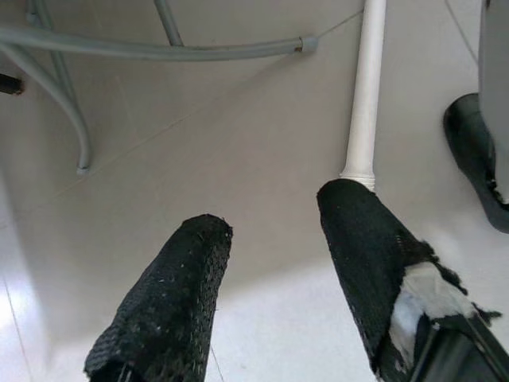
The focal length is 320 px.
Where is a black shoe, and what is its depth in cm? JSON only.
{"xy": [458, 133], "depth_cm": 45.5}
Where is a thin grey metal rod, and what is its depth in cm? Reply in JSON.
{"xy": [165, 12], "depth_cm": 51.7}
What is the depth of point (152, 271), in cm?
6.6
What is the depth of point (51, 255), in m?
0.84
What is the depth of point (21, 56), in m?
0.40
